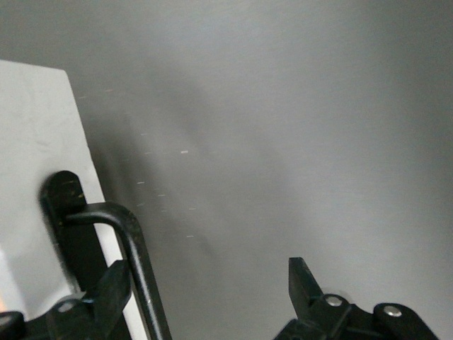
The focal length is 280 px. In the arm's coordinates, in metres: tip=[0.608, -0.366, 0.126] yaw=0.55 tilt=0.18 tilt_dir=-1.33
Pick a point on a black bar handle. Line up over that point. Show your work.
Black bar handle: at (135, 247)
Spot straight below the gripper: (225, 202)
Offset right in the picture ≈ -0.035 m
Offset up in the picture ≈ 0.032 m, after correcting for the viewing angle (in raw pixels, the point is below the landing spot)
Picture right, in the arm's axes = (cos(yaw), sin(yaw)) = (cos(0.55), sin(0.55)) = (0.853, 0.523)
Picture up, in the arm's axes = (-sin(yaw), cos(yaw)) = (-0.523, 0.853)
Move = offset right * picture right + offset up * picture up = -0.035 * (0.853, 0.523) + 0.032 * (-0.523, 0.853) = (-0.047, 0.009) m
Goal = tip + move = (0.608, -0.366) + (-0.047, 0.009) = (0.561, -0.357) m
Distance to move = sqrt((-0.047)^2 + 0.009^2) = 0.048 m
Already lined up (within 0.02 m)? 0.048 >= 0.02, so no
